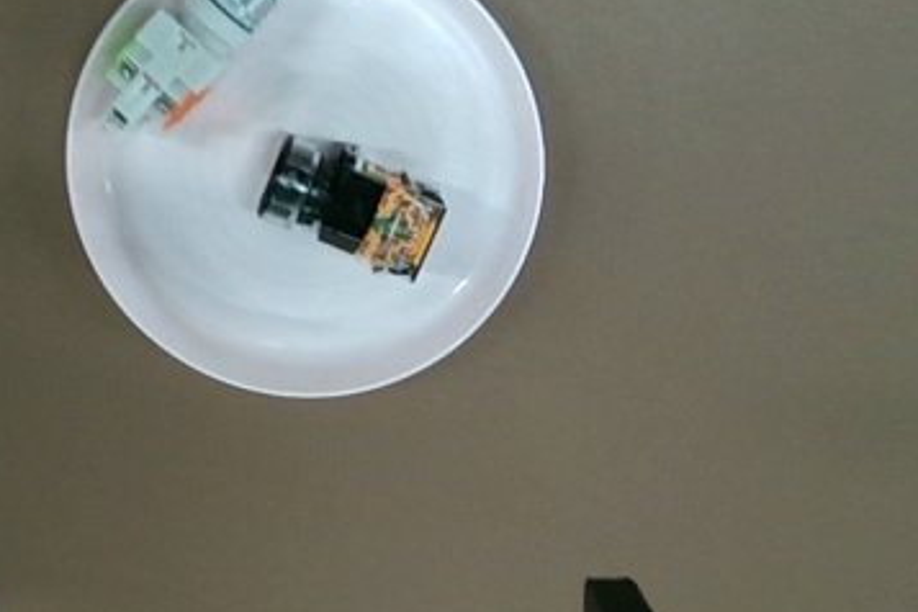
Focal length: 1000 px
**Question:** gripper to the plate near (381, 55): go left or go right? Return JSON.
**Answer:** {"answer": "right"}

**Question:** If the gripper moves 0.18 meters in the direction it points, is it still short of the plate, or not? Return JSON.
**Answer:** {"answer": true}

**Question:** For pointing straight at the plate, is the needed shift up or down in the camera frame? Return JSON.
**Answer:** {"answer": "up"}

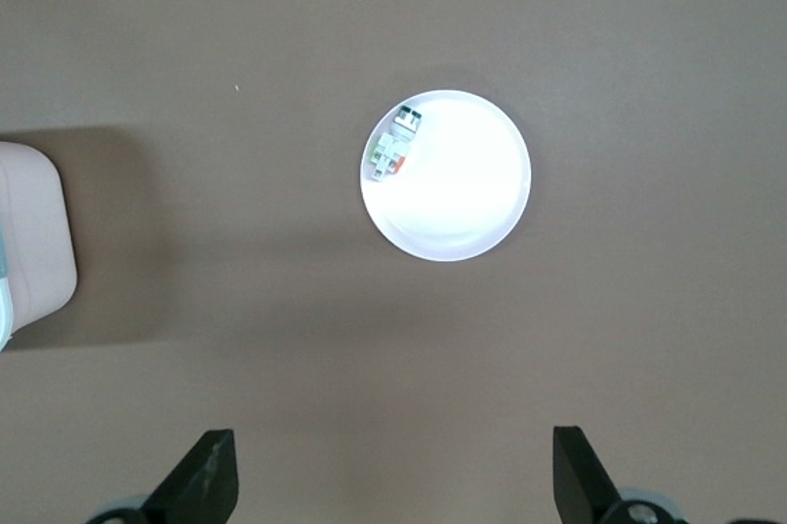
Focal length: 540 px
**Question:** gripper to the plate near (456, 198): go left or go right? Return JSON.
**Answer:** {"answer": "right"}

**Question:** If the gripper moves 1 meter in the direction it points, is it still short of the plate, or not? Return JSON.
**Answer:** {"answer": false}

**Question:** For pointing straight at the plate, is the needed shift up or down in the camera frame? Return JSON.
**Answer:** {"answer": "up"}

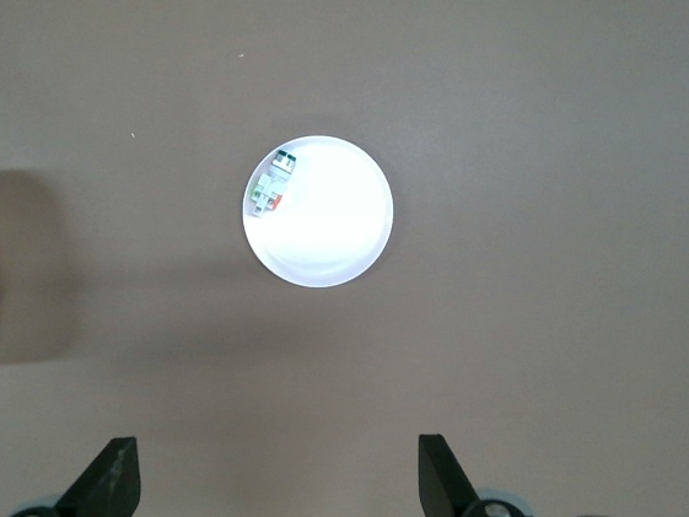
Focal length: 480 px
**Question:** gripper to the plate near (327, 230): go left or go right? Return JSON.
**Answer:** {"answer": "right"}

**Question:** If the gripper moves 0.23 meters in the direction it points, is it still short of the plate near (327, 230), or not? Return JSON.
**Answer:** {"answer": true}

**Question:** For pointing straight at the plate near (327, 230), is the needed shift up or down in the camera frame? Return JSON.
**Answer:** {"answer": "up"}

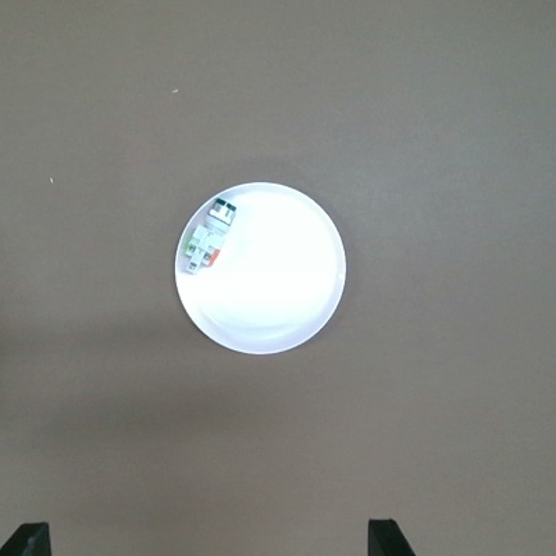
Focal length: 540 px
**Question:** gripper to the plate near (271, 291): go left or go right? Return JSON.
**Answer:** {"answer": "right"}

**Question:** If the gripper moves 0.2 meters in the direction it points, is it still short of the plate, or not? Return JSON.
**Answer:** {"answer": true}

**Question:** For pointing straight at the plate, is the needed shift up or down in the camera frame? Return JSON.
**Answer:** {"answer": "up"}

